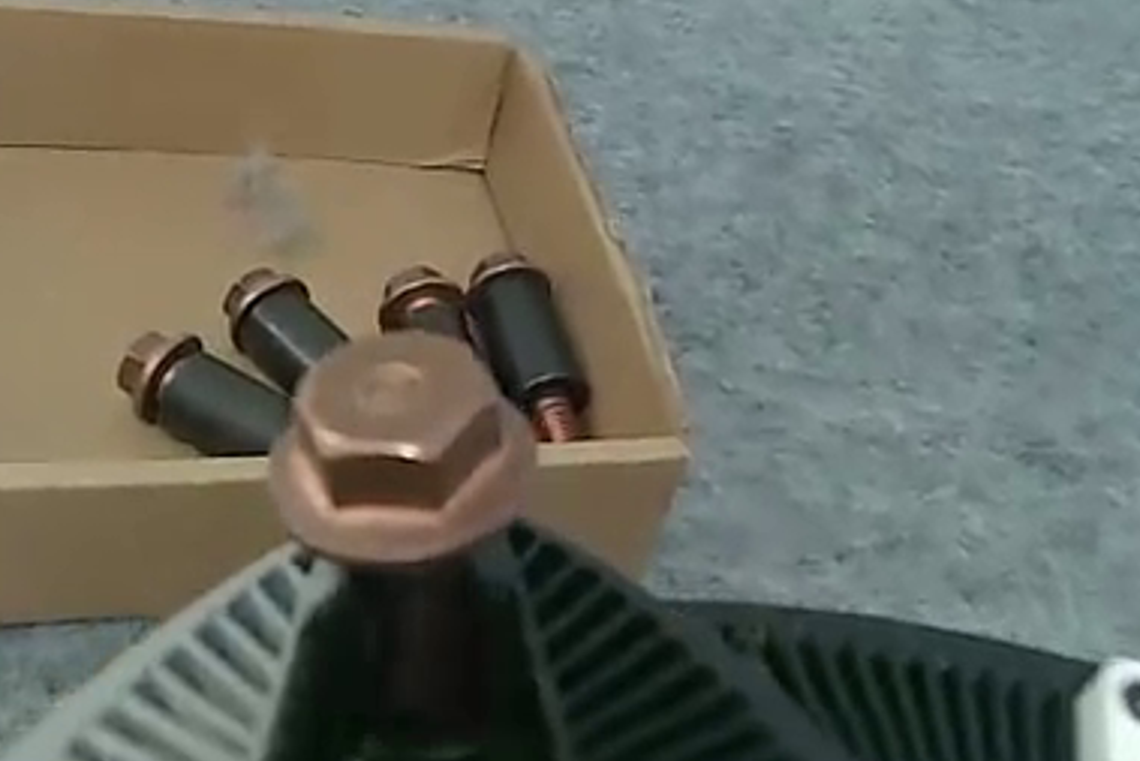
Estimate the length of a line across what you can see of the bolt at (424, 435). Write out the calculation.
Actual size: about 2.1 cm
Edge pixels: (285, 519), (499, 391)
Apparent size = sqrt((499 - 285)^2 + (519 - 391)^2) = 249 px
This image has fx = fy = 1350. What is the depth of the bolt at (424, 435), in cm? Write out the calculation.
Distance = focal length * actual size / apparent size = 1350 * 2.1 / 249 = 11.4 cm
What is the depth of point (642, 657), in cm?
10.0
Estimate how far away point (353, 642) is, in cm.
11.7
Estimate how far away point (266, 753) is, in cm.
9.3
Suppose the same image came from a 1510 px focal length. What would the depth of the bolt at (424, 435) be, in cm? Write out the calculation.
Distance = focal length * actual size / apparent size = 1510 * 2.1 / 249 = 12.7 cm
